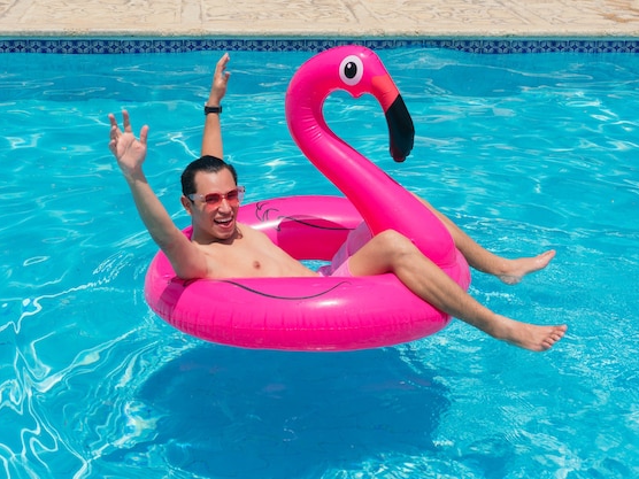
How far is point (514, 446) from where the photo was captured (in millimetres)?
3876

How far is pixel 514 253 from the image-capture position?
534cm

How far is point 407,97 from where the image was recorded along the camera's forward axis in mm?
7815

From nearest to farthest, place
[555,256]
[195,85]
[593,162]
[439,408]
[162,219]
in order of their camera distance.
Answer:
[162,219], [439,408], [555,256], [593,162], [195,85]

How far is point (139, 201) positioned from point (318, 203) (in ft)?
5.00

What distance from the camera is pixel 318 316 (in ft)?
12.0

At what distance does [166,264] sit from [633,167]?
12.4 ft

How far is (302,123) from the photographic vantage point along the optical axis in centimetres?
423

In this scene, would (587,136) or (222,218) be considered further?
(587,136)

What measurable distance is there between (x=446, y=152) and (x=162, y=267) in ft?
10.4

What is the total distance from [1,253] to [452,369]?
8.48 feet

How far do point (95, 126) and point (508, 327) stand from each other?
4225 millimetres

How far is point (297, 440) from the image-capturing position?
395cm

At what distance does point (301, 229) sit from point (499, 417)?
132cm

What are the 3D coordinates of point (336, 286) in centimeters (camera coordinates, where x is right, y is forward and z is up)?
(6, 377, -18)

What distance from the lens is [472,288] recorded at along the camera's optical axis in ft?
16.4

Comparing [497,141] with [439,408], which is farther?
[497,141]

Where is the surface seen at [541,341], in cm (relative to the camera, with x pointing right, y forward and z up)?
(87, 379, -40)

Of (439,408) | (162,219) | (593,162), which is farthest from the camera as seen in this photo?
(593,162)

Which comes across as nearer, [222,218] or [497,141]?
[222,218]

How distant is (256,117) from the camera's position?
7.32 m

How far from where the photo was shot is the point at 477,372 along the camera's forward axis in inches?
170

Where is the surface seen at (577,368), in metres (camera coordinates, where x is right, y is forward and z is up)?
(1.15, 4.33, -0.57)
